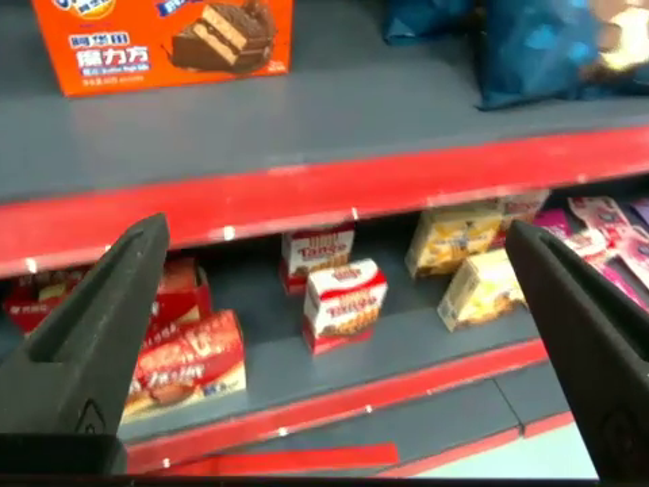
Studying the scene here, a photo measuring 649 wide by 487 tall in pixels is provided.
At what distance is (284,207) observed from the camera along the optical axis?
0.276 m

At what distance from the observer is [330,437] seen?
34.57 inches

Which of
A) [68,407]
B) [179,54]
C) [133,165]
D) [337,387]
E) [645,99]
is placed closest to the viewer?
[68,407]

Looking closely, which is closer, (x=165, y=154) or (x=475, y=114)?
(x=165, y=154)

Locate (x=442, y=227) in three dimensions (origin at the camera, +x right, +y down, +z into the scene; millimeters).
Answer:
(170, -23, 643)

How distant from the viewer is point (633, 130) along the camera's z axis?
357 mm

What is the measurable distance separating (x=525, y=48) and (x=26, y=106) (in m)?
0.353

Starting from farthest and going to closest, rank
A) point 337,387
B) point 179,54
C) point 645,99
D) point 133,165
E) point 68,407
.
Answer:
point 337,387
point 645,99
point 179,54
point 133,165
point 68,407

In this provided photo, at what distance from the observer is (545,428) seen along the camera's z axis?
0.997m

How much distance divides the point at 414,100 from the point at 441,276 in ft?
1.448

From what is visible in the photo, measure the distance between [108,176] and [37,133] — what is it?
0.227ft

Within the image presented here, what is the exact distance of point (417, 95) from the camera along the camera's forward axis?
1.147ft

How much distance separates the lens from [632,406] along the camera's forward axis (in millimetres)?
77

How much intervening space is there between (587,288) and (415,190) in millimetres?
214

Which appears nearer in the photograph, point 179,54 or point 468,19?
point 179,54

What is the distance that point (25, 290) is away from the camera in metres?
0.518

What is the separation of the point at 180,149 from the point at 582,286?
232 mm

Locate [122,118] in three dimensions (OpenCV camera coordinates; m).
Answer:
(-0.134, -0.083, 0.287)

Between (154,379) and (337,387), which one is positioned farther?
(337,387)

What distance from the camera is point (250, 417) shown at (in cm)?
56.4

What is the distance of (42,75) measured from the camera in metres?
0.315

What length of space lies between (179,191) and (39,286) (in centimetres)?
38.5

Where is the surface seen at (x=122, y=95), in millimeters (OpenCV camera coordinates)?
(-142, -104, 305)
